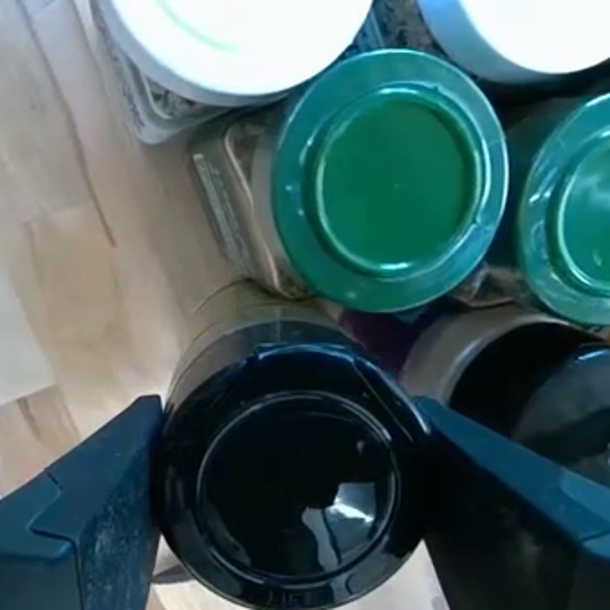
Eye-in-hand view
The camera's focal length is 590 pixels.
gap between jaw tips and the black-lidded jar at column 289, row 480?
About 0.8 in.
